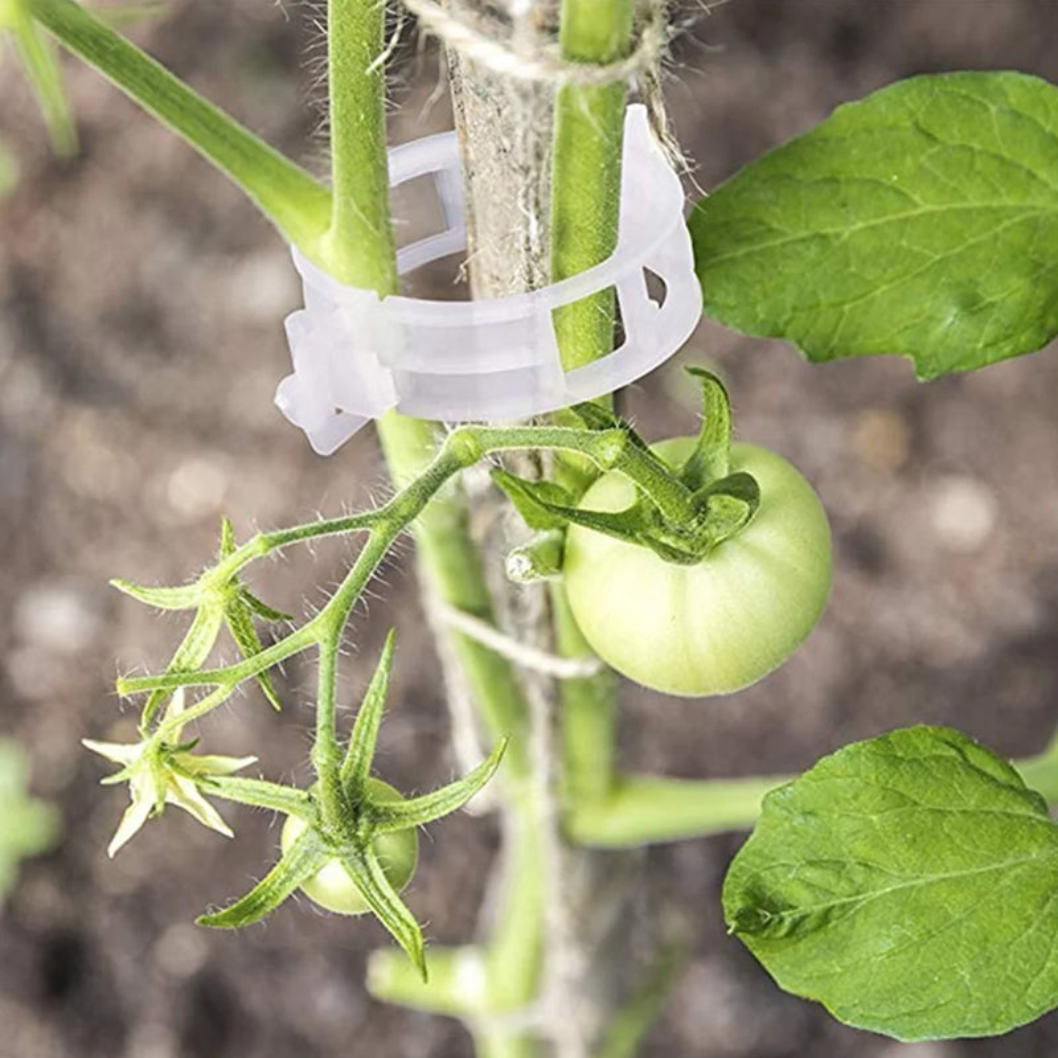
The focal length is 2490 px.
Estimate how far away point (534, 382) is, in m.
0.222
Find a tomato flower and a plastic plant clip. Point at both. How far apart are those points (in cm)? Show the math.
Tomato flower: at (164, 776), depth: about 20.6 cm
Plastic plant clip: at (489, 332), depth: about 22.0 cm
Offset across the image: about 4.6 cm
Depth offset = 22.0 - 20.6 = 1.4 cm
Distance = sqrt(offset across the image^2 + depth offset^2) = sqrt(4.6^2 + 1.4^2) = 4.8 cm
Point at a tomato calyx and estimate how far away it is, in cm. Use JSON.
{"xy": [357, 833], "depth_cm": 20.4}
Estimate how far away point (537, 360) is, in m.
0.220
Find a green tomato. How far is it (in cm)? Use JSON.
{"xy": [706, 594], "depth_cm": 22.3}
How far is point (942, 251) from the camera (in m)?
0.239
